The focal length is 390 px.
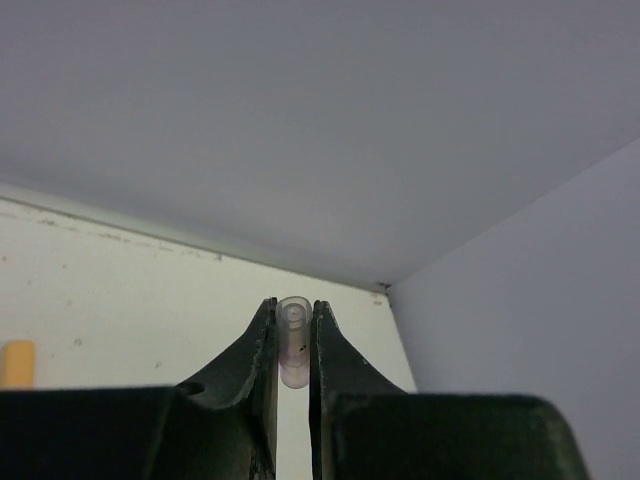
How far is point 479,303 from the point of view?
2.678 feet

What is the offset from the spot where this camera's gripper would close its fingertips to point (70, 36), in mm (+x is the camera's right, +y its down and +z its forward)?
(-218, -207, 193)

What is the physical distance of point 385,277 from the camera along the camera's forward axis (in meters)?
0.933

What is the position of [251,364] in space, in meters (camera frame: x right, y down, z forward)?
(-0.017, 0.027, 0.086)

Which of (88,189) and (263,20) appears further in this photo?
(88,189)

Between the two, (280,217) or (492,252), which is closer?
(280,217)

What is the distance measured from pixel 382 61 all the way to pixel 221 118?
0.636ft

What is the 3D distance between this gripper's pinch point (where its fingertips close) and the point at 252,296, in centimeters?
49.3

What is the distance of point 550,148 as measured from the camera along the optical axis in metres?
0.646

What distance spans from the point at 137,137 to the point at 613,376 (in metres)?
0.787

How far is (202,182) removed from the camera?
1.726 feet

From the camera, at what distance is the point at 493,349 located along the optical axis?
2.534 ft

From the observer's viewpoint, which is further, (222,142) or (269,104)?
(222,142)

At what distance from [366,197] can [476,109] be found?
209 mm

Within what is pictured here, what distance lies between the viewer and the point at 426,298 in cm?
90.7

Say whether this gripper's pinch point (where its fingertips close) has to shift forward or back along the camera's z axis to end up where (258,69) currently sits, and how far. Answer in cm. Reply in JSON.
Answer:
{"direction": "forward", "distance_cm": 26.0}

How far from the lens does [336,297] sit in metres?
0.779

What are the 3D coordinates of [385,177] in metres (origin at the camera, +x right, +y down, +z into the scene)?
(0.092, -0.102, 0.610)

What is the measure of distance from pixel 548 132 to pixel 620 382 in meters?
0.418

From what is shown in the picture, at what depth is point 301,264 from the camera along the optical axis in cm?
75.6

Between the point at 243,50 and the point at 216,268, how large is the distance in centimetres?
32.9

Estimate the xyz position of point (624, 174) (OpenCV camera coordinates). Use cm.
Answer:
(53.1, -12.2, 68.6)

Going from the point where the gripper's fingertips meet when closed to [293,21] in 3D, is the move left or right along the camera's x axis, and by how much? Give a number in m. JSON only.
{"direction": "left", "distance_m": 0.024}

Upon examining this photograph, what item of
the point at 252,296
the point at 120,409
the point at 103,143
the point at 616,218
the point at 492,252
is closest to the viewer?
the point at 120,409

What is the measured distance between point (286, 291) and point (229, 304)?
0.420 ft

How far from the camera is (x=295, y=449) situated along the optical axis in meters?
0.532

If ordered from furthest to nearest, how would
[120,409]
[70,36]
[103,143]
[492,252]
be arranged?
[492,252], [103,143], [70,36], [120,409]
